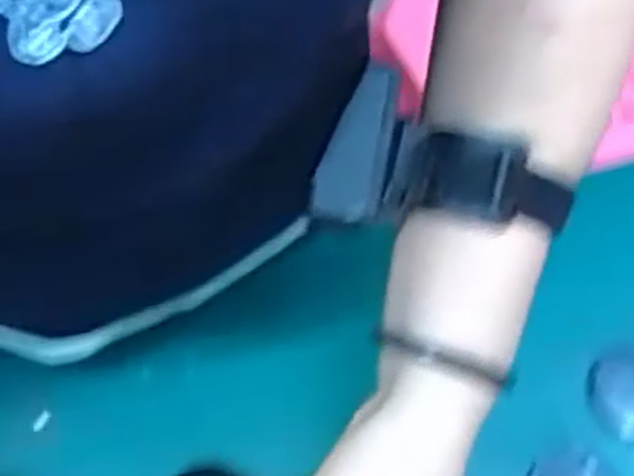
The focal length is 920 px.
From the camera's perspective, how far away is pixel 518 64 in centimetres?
35.7

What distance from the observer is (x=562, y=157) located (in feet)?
1.19

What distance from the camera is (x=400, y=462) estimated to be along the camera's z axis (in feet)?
1.15

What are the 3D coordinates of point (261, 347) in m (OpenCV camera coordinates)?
(-0.032, 0.064, 0.533)

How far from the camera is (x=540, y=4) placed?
352 millimetres

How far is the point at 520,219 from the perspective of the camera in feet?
1.18

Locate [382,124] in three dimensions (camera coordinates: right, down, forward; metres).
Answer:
(0.026, -0.046, 0.375)

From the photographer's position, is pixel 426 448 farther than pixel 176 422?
No

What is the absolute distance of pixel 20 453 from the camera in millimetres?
512

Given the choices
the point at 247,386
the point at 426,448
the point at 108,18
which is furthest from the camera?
the point at 247,386

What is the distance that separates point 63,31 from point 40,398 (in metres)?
0.34

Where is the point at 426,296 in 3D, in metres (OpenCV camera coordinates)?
(0.043, 0.023, 0.367)

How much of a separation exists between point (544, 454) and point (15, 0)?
405 mm

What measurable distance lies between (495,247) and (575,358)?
0.738 feet

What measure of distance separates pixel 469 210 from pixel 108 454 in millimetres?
274

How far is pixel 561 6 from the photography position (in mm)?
351

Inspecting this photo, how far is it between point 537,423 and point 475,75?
0.24 m

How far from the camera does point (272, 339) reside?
532 mm

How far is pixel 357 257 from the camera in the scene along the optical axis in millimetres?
523

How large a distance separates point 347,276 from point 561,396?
0.14 m

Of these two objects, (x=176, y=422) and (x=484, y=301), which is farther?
(x=176, y=422)

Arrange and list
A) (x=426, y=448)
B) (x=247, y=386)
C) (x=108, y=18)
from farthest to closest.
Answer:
(x=247, y=386) > (x=426, y=448) > (x=108, y=18)

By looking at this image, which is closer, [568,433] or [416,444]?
[416,444]
